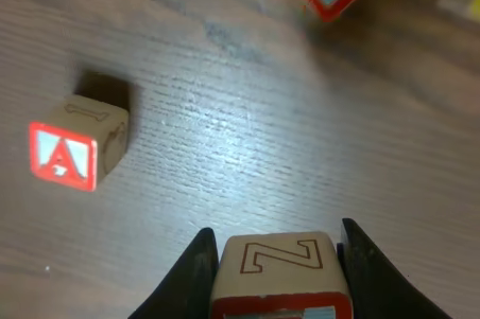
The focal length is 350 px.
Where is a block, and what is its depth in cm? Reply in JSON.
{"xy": [279, 280], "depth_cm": 7.2}
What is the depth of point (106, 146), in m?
0.154
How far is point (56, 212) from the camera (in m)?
0.205
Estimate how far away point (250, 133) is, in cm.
16.7
